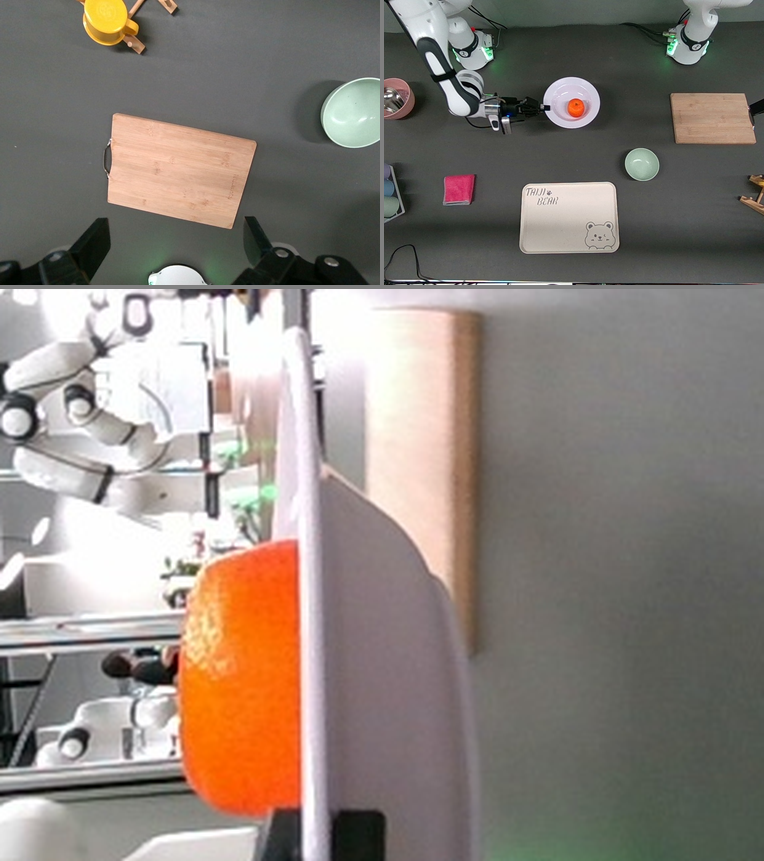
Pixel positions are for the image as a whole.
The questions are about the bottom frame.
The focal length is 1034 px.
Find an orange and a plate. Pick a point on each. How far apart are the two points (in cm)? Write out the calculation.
Orange: pixel (243, 713), depth ≈ 21.0 cm
Plate: pixel (379, 598), depth ≈ 19.1 cm
Difference in the image plane ≈ 3.7 cm
Depth difference = 21.0 - 19.1 = 1.9 cm
Distance = √(difference in the image plane² + depth difference²) = √(3.7² + 1.9²) = 4.2 cm
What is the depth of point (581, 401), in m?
0.504
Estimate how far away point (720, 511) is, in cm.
37.5
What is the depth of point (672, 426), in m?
0.411
